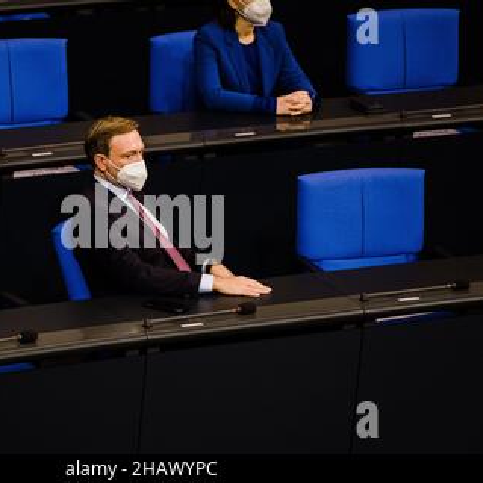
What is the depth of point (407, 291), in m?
10.617
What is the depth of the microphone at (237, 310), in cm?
1027.3
